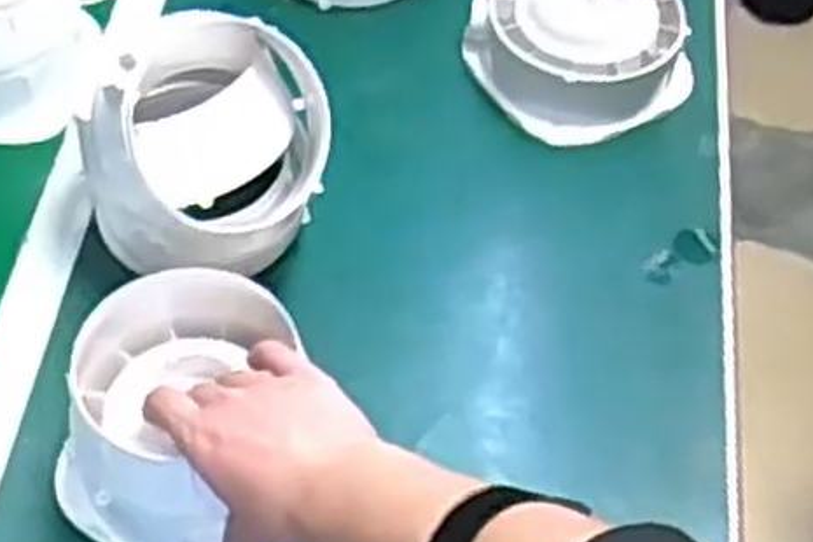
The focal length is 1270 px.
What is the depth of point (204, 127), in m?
0.660
